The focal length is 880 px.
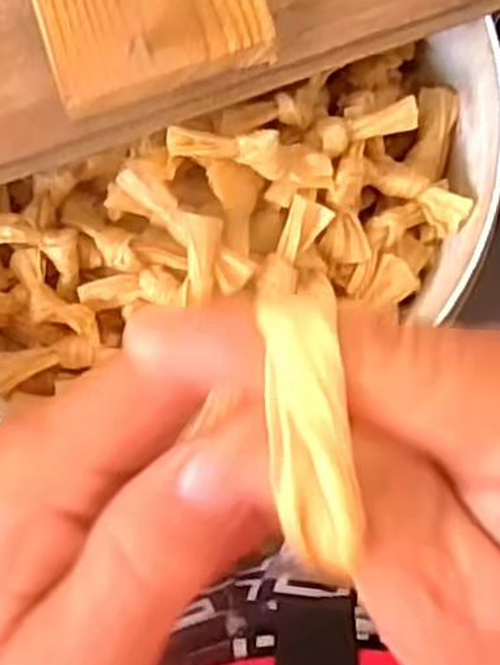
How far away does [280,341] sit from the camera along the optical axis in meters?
0.148

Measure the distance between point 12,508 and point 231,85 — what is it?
0.829 ft

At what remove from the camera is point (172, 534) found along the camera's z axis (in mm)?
163

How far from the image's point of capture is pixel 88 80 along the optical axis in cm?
34.7

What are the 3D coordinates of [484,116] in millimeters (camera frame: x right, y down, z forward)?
(105, -98, 410)

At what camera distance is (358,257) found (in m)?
0.426

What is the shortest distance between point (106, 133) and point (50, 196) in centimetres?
6.3

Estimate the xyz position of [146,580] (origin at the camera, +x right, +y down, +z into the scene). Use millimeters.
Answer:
(-19, 45, 161)

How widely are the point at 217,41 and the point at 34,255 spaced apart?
136mm

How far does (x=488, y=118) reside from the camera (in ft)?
1.336

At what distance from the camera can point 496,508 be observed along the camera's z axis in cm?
15.7

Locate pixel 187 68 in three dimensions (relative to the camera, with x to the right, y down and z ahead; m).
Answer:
(-0.026, -0.106, 0.352)

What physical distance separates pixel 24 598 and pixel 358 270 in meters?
0.292

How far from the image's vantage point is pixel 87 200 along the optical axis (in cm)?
43.7

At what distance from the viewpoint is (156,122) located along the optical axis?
0.378 meters

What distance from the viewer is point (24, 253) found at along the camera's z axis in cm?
41.9
